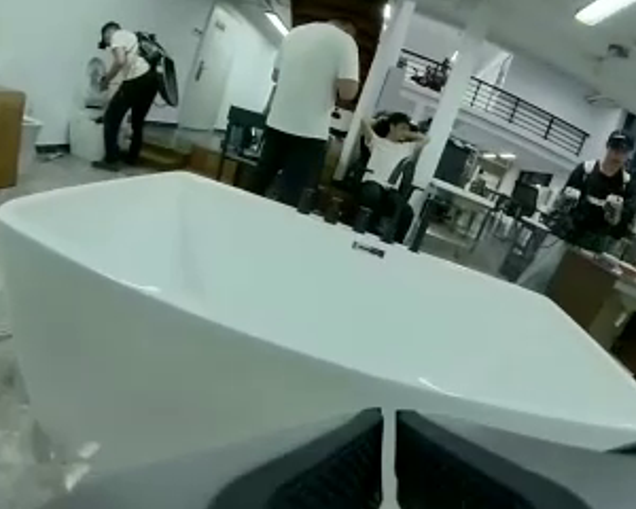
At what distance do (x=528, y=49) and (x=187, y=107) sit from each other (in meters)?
4.869

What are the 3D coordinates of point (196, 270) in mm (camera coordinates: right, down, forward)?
(-424, 55, 1115)

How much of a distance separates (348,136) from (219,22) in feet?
10.545

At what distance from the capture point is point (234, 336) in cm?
43.7

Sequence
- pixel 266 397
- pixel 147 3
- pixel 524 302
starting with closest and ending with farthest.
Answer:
pixel 266 397
pixel 524 302
pixel 147 3

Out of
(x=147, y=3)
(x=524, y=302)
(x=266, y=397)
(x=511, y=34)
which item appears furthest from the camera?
(x=147, y=3)

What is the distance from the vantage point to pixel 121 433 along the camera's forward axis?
0.587m

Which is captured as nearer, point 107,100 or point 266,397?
point 266,397

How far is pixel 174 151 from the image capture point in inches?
141.73

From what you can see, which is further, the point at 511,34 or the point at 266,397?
the point at 511,34

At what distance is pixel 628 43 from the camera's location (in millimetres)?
1901

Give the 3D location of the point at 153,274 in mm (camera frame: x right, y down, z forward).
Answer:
(-506, 61, 969)

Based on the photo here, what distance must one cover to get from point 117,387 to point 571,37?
445.3 cm

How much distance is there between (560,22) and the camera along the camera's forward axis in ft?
7.469

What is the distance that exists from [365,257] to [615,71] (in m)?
4.180

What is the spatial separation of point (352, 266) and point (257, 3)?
558.0 centimetres

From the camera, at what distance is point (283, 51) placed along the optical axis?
5.724ft

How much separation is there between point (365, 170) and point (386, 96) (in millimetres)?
2594

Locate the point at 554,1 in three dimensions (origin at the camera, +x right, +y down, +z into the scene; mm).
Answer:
(2117, -2474, 2036)

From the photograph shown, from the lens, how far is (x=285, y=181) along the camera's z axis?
193.2cm

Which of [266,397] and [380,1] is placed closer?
[266,397]

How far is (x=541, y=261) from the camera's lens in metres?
1.669

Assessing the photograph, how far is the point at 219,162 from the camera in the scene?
10.756 ft
